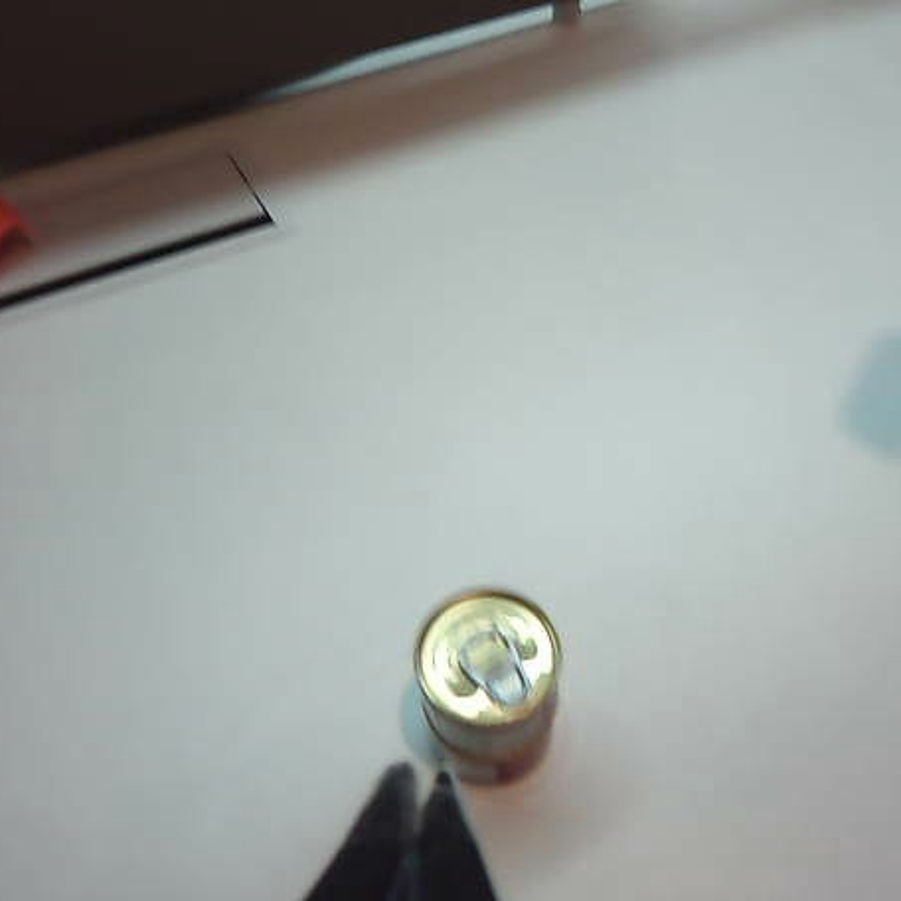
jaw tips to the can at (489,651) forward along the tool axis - 7.3 in
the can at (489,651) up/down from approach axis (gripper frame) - down: 5.7 in
